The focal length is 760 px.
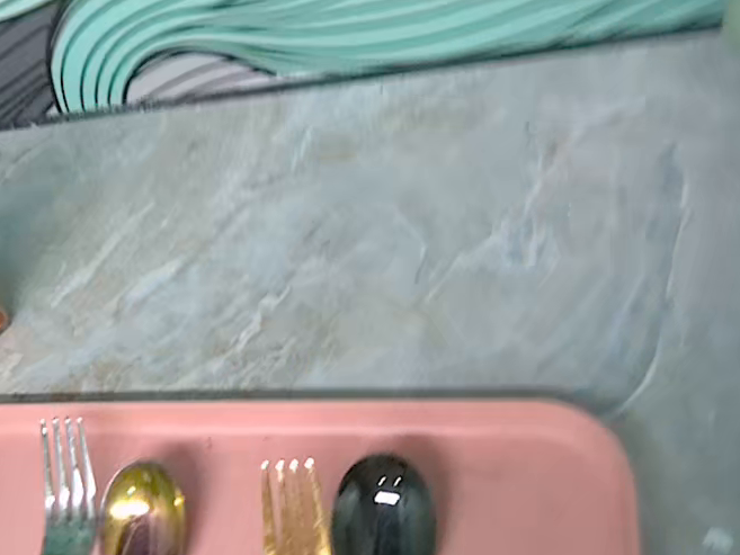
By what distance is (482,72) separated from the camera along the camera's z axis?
40.7cm

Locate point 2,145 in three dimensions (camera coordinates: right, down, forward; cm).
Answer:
(-23.3, -7.6, 48.2)

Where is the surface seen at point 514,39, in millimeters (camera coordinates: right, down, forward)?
(82, -126, 460)

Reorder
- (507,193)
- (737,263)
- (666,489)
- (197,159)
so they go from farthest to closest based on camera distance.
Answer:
1. (197,159)
2. (507,193)
3. (737,263)
4. (666,489)

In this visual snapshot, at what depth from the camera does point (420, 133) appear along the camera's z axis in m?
0.399

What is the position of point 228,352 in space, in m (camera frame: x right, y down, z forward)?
(-0.068, 0.034, 0.358)

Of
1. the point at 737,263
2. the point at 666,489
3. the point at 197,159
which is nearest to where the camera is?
the point at 666,489

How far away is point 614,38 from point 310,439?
0.944 feet

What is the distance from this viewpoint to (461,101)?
0.401m

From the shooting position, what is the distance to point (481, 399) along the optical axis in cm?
31.3

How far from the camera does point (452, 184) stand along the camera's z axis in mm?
376

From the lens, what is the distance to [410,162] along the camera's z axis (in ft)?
1.280

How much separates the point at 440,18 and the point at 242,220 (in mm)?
162

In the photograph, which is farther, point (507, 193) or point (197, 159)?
point (197, 159)

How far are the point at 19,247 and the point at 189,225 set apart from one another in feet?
0.355

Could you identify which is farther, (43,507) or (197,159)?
(197,159)

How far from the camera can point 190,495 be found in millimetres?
302

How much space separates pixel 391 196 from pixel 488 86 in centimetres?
7.5

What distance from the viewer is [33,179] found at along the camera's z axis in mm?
458

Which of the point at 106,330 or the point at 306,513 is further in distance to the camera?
the point at 106,330

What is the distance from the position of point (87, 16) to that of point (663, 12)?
33.9 centimetres

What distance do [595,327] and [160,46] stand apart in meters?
0.325

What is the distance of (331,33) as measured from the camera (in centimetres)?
46.9
